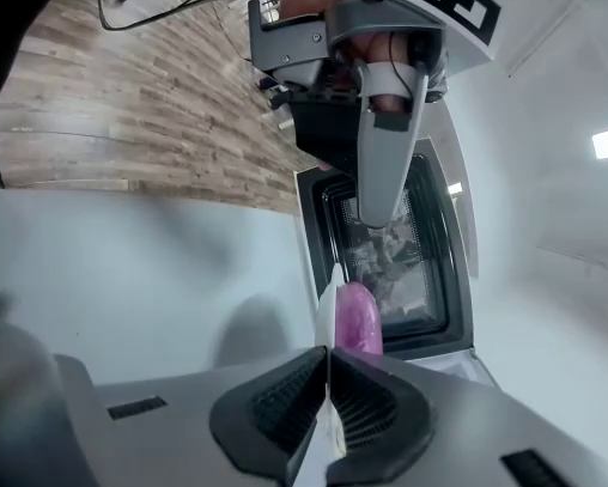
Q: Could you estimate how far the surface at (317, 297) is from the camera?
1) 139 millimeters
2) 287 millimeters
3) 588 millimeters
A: 2
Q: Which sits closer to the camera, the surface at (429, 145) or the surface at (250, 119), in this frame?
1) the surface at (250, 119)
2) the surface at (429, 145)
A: 2
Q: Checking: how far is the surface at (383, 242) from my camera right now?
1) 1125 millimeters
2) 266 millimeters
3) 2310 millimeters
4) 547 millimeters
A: 2
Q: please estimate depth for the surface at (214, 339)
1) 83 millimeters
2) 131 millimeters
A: 2
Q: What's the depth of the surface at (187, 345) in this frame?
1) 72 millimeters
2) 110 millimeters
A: 2
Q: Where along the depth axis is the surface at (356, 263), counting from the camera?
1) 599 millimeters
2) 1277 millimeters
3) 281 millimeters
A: 3
